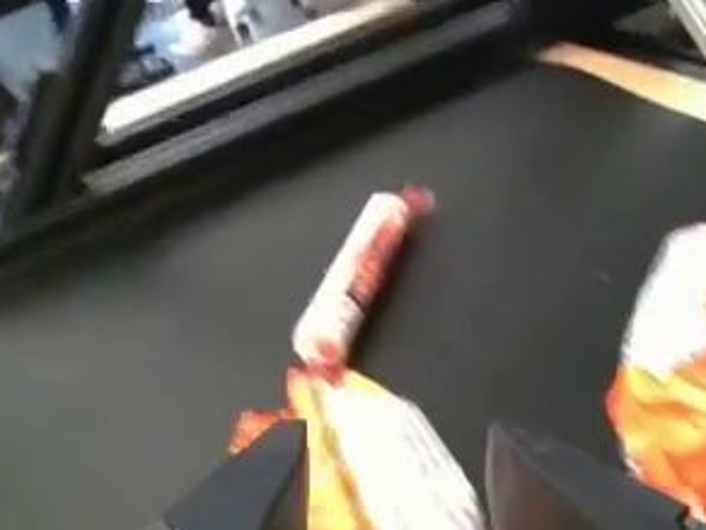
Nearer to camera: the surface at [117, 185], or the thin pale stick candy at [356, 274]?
The thin pale stick candy at [356, 274] is the nearer one.
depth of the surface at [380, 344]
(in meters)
0.198 m or so.
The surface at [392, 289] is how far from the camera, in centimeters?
21.8 cm.
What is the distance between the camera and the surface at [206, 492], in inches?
3.1 in or so.
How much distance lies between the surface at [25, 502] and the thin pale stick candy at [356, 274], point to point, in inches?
Around 4.0 in, point to point.
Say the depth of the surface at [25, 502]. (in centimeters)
Its depth is about 18.3 cm.
